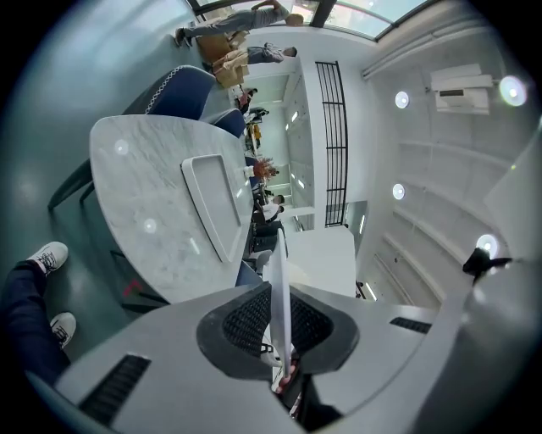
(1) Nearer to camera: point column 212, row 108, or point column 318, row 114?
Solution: Point column 212, row 108.
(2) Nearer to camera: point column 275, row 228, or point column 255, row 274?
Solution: Point column 255, row 274.
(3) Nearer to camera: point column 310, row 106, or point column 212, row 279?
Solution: Point column 212, row 279.
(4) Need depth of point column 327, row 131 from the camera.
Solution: 3.35 m.
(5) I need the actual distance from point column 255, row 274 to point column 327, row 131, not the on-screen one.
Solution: 4.32 m.
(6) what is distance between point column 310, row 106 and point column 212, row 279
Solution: 4.56 m.
